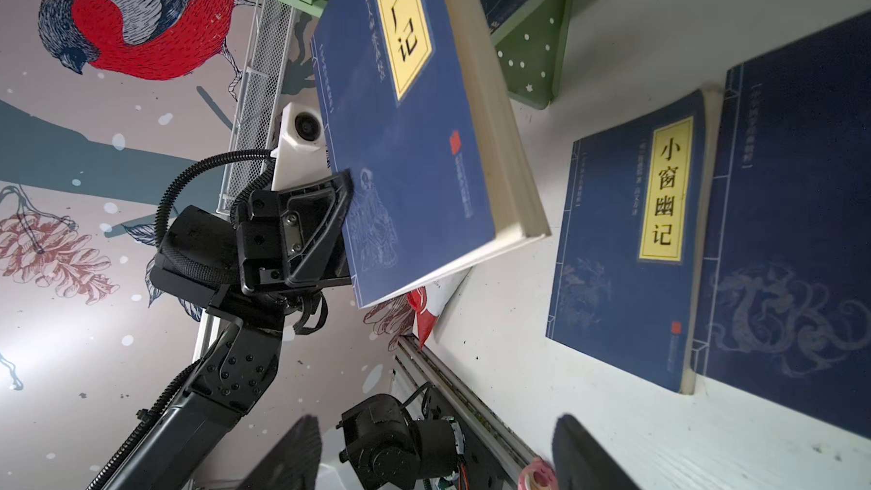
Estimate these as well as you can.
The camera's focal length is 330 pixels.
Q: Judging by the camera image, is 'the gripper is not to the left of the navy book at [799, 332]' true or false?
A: False
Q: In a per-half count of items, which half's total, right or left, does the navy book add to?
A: Right
